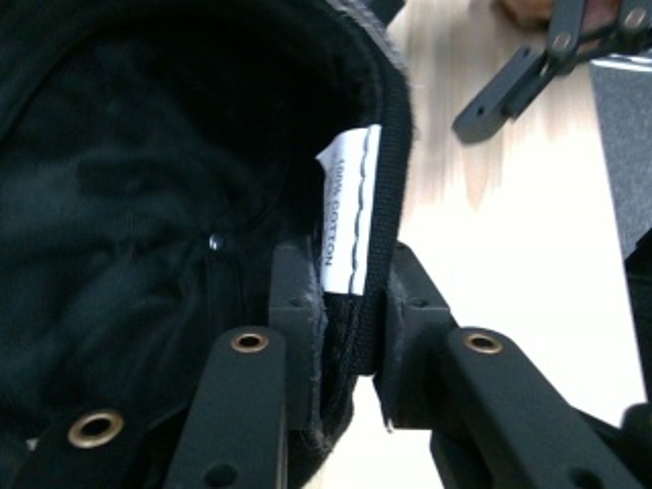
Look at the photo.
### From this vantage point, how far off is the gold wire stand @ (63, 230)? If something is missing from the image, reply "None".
None

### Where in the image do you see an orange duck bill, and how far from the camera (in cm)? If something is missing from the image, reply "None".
None

### At which pixel can you see a black hat, and how far away, in cm? If something is missing from the image, reply "None".
(102, 204), 17.4 cm

### Give a pixel on the white tag, and its distance along the optical axis in cm. If something is missing from the image, reply "None".
(351, 208), 8.9 cm

